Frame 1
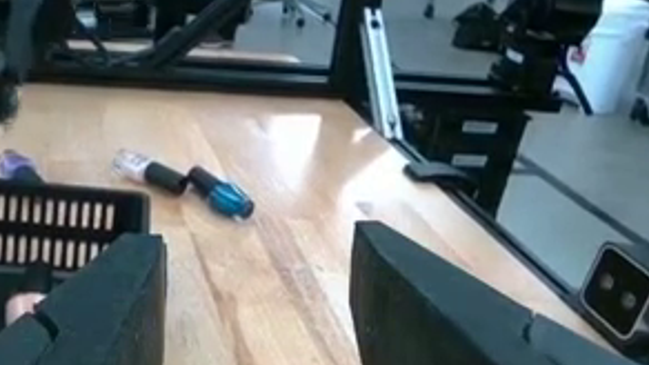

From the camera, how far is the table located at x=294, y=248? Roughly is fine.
About 50 centimetres.

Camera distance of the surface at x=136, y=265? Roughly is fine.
About 9 centimetres.

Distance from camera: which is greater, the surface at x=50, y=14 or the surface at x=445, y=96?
The surface at x=445, y=96.

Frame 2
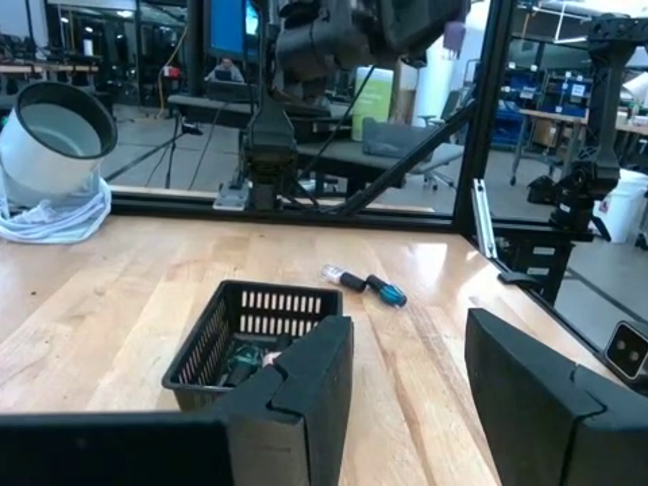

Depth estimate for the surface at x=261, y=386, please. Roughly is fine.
About 7 centimetres.

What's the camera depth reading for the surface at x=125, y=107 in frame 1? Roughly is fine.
About 68 centimetres.

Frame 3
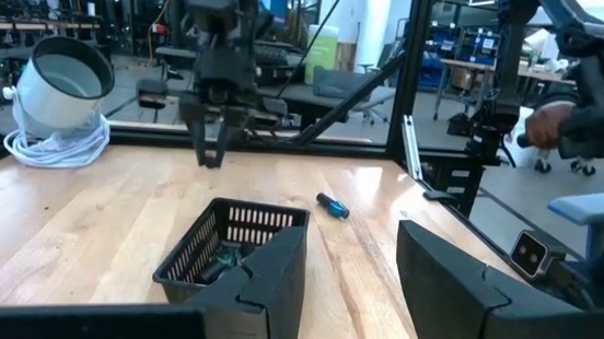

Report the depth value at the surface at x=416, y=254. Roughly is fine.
About 9 centimetres.

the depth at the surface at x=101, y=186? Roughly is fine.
About 53 centimetres.

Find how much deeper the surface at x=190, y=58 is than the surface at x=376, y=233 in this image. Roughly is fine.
About 76 centimetres.

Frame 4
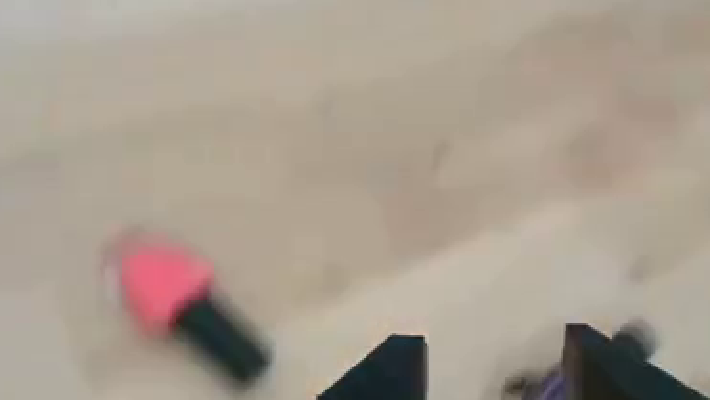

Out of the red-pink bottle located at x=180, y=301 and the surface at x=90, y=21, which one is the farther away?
The surface at x=90, y=21.

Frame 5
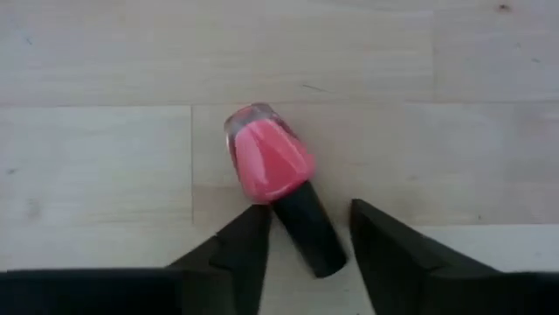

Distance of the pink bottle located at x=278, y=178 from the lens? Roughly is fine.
About 9 centimetres.

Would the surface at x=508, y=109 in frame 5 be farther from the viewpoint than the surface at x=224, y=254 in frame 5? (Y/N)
Y.

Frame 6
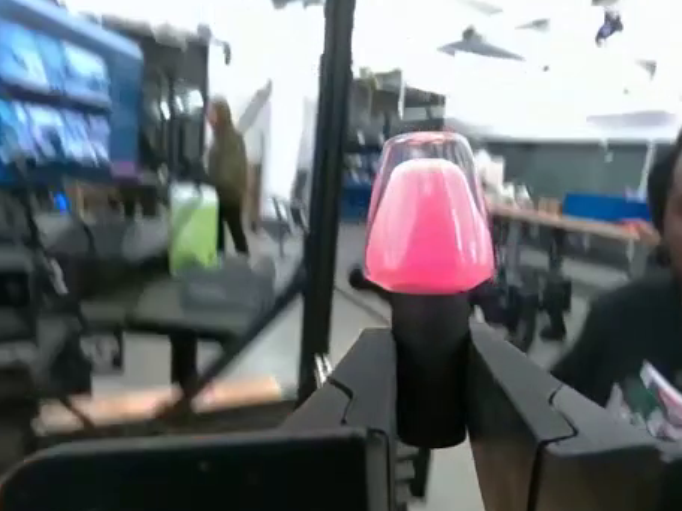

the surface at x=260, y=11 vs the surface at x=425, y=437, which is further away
The surface at x=260, y=11.

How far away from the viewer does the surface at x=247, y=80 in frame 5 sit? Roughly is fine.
About 10 centimetres.

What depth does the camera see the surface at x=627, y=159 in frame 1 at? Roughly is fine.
About 336 centimetres.

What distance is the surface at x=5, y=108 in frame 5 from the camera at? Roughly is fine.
About 11 centimetres.

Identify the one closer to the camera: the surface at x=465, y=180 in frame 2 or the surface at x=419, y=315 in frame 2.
The surface at x=419, y=315 in frame 2.

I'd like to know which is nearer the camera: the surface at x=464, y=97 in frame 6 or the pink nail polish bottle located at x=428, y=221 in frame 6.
The pink nail polish bottle located at x=428, y=221 in frame 6.

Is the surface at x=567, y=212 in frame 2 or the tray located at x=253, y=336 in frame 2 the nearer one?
The tray located at x=253, y=336 in frame 2.

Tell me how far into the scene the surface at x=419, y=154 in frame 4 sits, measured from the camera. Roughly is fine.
About 27 centimetres.

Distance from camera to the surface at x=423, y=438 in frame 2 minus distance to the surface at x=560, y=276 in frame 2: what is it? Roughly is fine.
About -51 centimetres.

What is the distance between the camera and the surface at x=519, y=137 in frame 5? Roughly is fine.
About 9 centimetres.

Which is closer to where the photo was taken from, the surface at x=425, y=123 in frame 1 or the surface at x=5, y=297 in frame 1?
The surface at x=5, y=297 in frame 1.

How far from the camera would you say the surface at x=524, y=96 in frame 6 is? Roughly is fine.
About 474 centimetres.

